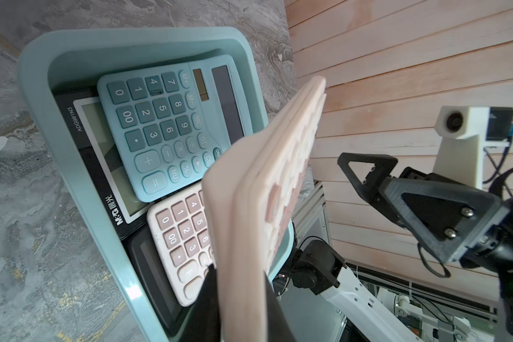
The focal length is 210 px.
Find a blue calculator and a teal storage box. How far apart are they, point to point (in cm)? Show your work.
Blue calculator: pixel (175, 108), depth ≈ 21.2 cm
Teal storage box: pixel (67, 58), depth ≈ 13.8 cm
Difference in the image plane ≈ 5.1 cm
Depth difference = 21.2 - 13.8 = 7.4 cm
Distance = sqrt(difference in the image plane^2 + depth difference^2) = sqrt(5.1^2 + 7.4^2) = 9.0 cm
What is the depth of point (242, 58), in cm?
24.5
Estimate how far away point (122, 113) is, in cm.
18.9
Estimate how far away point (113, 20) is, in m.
0.281
